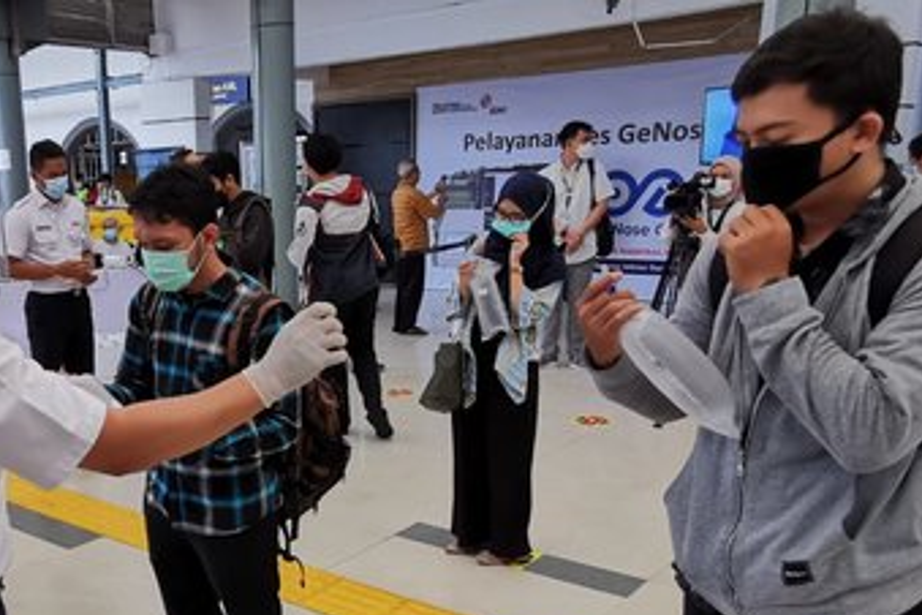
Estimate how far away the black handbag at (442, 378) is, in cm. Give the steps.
Endpoints: (460, 342), (439, 413)
Physical size ≈ 26.0 cm
Size in pixels = sqrt((460 - 439)^2 + (413 - 342)^2) = 74 px
Focal length ≈ 860 px
Depth = focal length * physical size / size in pixels = 860 * 26.0 / 74 = 302.2 cm
